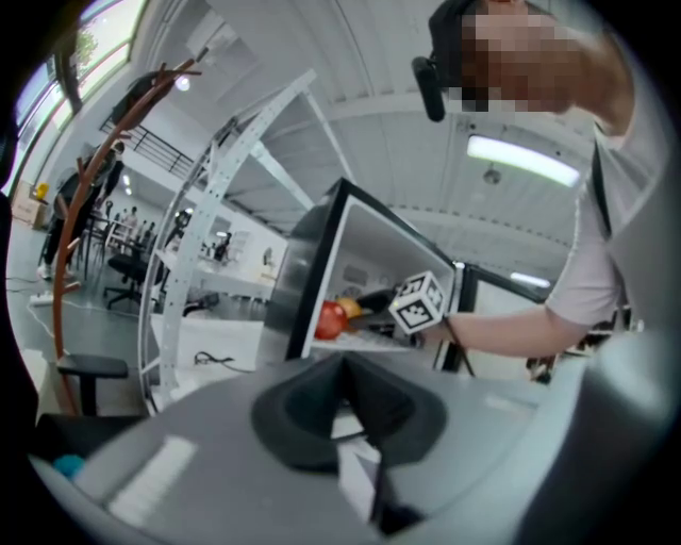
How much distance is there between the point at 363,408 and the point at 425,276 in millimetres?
248

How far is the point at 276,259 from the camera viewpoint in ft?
13.427

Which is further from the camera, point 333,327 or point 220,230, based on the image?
point 220,230

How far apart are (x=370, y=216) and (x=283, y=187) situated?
0.461 metres

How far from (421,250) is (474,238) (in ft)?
11.528

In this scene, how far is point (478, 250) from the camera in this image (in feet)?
10.008

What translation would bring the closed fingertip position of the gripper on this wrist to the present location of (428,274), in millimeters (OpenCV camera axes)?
(146, -50, 159)

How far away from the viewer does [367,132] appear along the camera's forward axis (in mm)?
1475

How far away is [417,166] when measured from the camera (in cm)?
173.6

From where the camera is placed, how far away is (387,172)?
2018mm

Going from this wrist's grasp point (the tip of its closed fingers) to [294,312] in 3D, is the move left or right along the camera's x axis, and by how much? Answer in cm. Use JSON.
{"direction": "left", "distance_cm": 7.2}

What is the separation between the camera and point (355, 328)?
0.344 meters

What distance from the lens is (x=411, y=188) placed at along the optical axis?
2175 mm

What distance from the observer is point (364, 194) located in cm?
24.3

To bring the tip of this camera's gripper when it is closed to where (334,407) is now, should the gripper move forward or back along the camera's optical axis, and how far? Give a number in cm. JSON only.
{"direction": "back", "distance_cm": 2.2}

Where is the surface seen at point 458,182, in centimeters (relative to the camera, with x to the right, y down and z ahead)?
(154.4, -120.1, 170.6)

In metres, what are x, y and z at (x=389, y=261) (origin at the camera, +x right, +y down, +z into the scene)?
(0.141, -0.032, 0.464)

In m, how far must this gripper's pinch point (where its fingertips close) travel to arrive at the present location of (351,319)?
0.242

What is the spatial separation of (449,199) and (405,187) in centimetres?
70.7

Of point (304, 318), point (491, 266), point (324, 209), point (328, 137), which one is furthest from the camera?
point (491, 266)

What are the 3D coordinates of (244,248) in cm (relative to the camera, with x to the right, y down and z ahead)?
(-264.2, -63.6, 389.6)

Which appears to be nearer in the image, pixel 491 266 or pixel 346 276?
pixel 346 276

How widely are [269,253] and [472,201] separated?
4.452 m

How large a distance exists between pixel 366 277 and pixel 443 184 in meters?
2.260

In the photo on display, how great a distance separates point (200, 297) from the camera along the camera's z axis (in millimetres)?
941

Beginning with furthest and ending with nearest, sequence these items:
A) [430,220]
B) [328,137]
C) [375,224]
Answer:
[430,220]
[328,137]
[375,224]

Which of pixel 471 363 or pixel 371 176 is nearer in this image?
pixel 471 363
